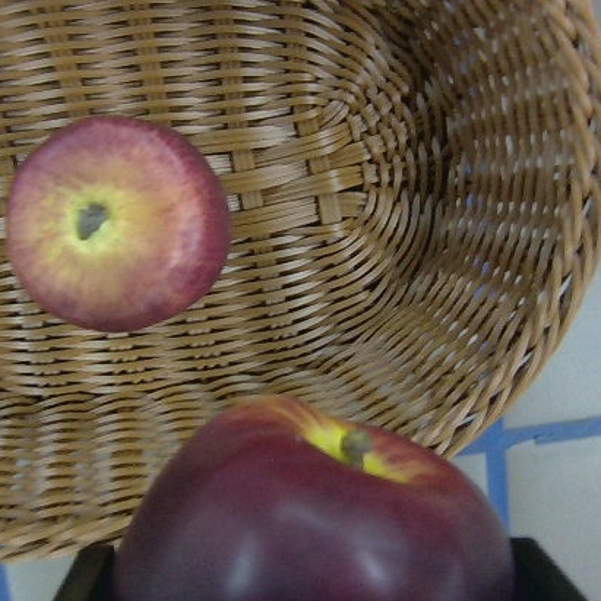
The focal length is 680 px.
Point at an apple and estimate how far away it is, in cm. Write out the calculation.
Location: (119, 218)
Edges: (6, 223), (228, 223)
Apparent span = 228 - 6 = 222 px
Real span ~ 7.3 cm
Distance = focal length * real span / apparent span = 680 * 7.3 / 222 = 22.4 cm
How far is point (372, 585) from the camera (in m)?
0.122
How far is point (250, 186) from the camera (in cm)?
28.6
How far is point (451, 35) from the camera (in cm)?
26.9
